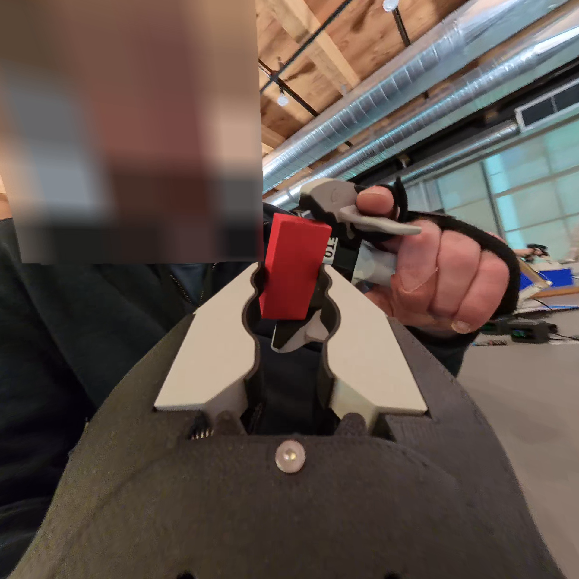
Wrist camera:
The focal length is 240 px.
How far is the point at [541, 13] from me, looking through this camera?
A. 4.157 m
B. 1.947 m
B
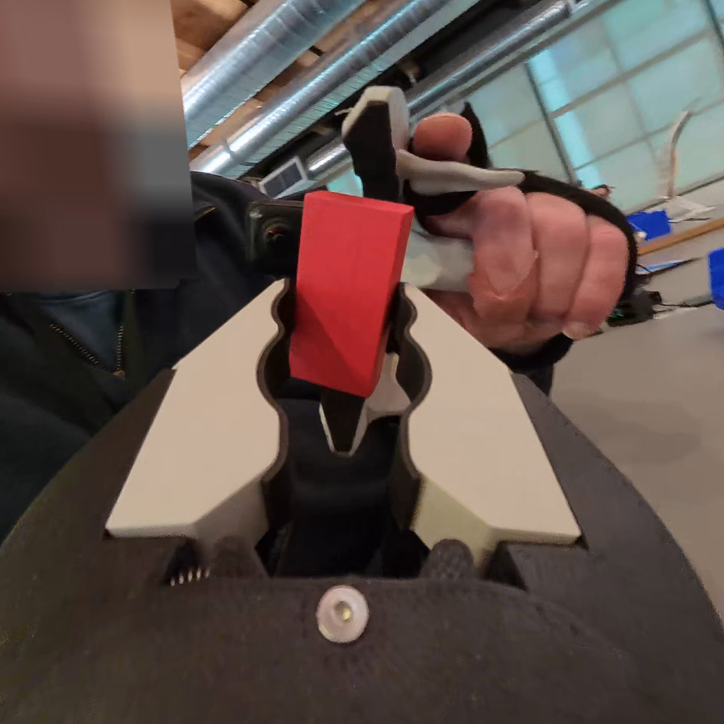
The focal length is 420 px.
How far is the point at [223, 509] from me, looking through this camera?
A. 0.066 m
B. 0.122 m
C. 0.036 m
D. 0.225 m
A
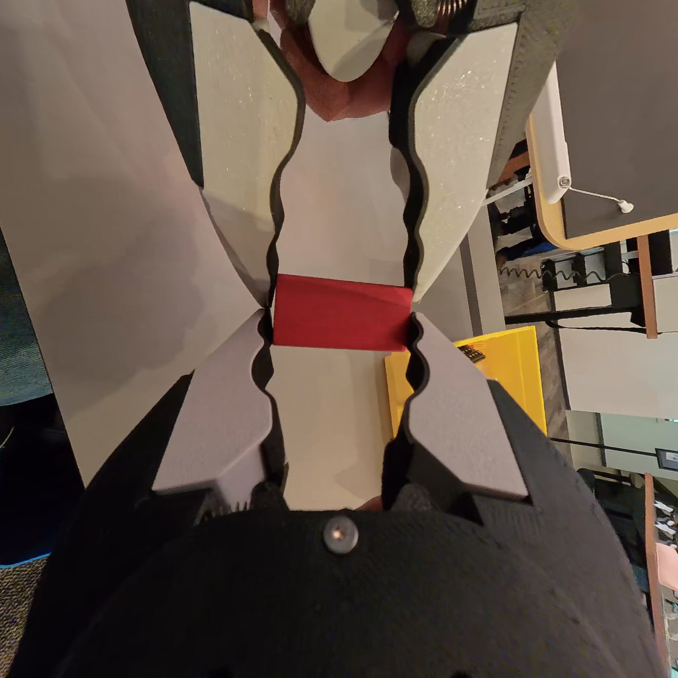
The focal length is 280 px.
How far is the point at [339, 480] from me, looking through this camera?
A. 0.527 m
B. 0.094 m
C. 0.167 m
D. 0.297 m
D
